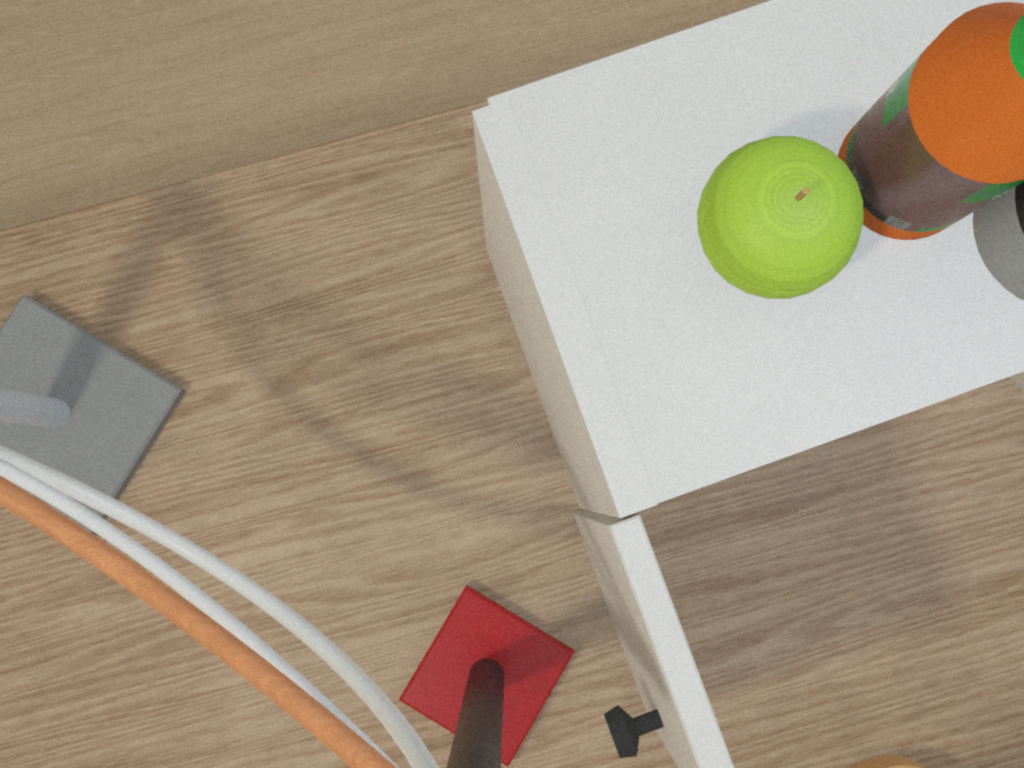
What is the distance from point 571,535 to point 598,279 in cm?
29.7

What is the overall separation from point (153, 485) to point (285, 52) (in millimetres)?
850

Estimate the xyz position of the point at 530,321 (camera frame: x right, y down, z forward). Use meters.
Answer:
(0.010, -0.033, 0.573)

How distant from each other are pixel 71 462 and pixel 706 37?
491mm

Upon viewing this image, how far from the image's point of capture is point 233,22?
1.419m

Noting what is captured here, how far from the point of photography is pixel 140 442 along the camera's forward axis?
718 millimetres

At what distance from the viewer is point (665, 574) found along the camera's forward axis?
2.377ft

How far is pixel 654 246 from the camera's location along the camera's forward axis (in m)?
0.470

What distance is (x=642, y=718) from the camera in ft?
1.902

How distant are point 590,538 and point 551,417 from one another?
0.092 m

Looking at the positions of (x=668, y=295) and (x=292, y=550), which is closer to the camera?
(x=668, y=295)

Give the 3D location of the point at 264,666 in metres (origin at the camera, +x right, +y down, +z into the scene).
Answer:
(-0.096, 0.109, 0.420)

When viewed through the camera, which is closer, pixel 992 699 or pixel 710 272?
pixel 710 272

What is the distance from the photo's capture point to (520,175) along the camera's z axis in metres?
0.473

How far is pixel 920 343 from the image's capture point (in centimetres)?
46.6

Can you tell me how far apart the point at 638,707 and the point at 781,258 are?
39.9 centimetres

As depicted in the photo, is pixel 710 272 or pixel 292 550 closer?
pixel 710 272

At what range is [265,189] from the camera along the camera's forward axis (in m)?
0.751

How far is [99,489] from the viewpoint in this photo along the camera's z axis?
71.5 cm

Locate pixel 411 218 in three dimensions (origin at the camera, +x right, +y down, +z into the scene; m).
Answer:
(-0.069, -0.114, 0.749)

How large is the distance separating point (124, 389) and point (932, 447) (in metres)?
0.544
